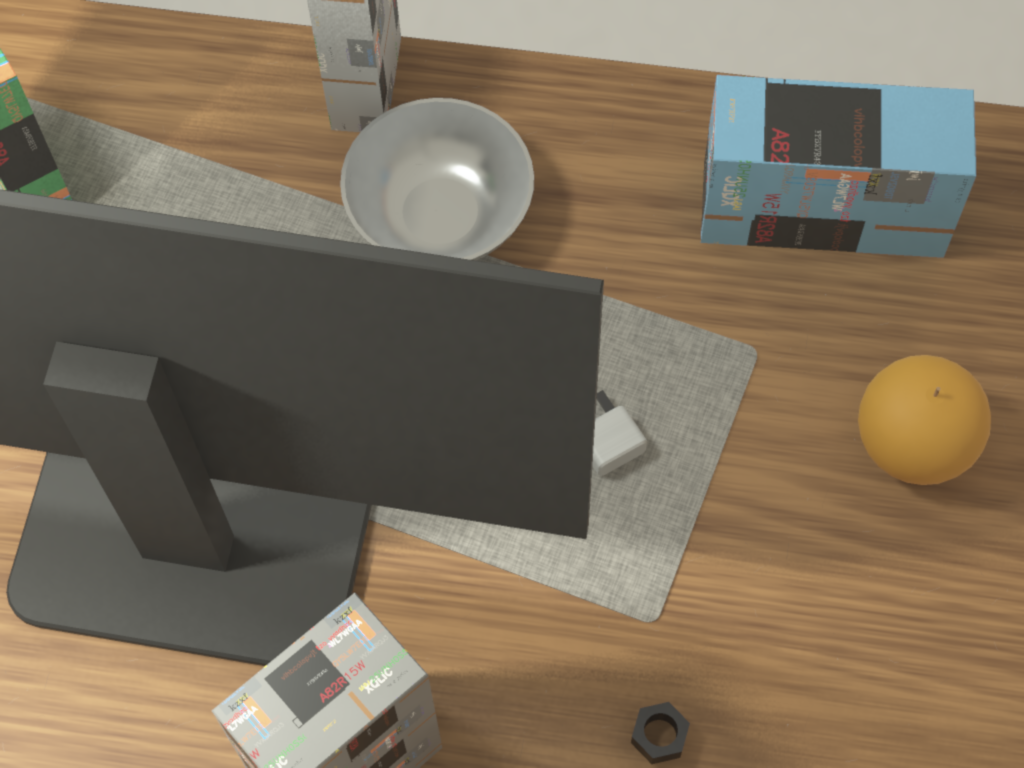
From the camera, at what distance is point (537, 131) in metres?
1.380

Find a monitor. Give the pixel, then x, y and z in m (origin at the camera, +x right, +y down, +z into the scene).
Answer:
[271,405], at (-0.130, 0.012, 1.033)

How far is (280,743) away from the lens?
1.028m

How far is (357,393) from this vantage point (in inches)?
39.25

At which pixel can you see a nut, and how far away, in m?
[663,715], 1.188 m

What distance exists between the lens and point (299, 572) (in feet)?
4.038

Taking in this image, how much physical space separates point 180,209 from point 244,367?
0.393 metres

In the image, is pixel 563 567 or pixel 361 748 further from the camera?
pixel 563 567

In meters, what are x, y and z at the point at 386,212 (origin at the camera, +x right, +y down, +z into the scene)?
(-0.088, -0.120, 1.344)

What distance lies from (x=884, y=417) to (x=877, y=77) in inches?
41.12

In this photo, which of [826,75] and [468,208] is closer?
[468,208]

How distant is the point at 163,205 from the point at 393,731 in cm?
46.2

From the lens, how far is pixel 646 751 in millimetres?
1174

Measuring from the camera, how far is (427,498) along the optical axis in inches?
44.10

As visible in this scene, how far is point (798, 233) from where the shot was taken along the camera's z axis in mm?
1316

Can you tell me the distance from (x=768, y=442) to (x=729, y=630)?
134mm

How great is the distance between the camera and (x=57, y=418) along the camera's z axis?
3.636ft

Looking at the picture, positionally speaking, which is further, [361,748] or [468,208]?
[468,208]

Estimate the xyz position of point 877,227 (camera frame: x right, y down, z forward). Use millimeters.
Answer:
(248, -106, 1301)
